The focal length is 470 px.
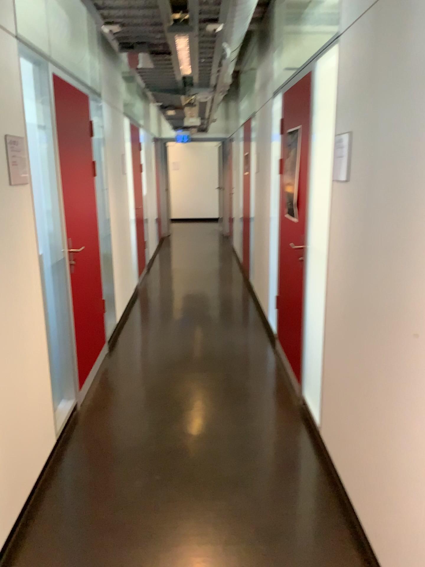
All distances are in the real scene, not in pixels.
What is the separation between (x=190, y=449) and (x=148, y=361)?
1.34m

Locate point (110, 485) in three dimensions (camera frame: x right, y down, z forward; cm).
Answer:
(-51, 105, 238)

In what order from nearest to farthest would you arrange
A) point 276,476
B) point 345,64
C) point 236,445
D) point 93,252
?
1. point 345,64
2. point 276,476
3. point 236,445
4. point 93,252

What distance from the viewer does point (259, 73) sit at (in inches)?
179

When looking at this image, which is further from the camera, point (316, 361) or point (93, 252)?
point (93, 252)

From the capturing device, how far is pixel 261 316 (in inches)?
194

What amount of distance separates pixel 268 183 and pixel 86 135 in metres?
1.70

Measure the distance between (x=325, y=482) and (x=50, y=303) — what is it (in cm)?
186

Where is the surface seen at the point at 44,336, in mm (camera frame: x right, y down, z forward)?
(-878, 311, 2461)

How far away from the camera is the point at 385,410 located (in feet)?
5.41

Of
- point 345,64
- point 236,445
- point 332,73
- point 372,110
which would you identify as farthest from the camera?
point 236,445

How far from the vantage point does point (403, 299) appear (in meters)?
1.51

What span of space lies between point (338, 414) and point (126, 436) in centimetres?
129

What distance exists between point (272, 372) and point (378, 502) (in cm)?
198

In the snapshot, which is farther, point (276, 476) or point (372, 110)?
point (276, 476)

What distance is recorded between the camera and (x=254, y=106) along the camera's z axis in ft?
15.8

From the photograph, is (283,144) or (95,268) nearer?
(283,144)

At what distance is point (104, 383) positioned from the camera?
11.6 ft

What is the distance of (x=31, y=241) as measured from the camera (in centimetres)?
228

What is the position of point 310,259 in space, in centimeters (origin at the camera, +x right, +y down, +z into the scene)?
(57, -10, 271)

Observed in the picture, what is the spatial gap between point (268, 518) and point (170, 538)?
0.45m

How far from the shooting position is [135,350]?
4.17 m

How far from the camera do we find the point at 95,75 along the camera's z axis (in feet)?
13.8
